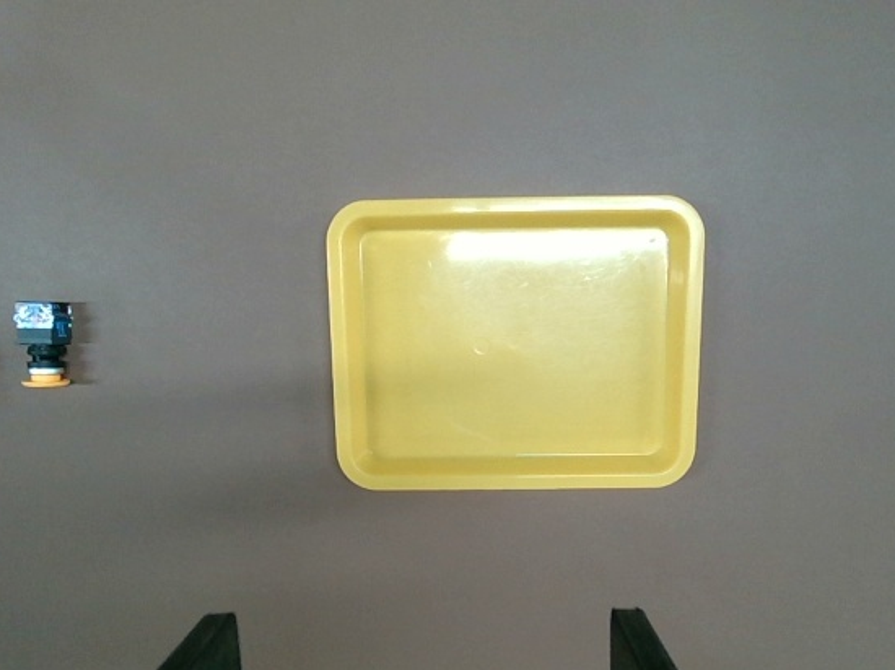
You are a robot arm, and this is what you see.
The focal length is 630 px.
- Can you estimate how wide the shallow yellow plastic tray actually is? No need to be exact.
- about 332 millimeters
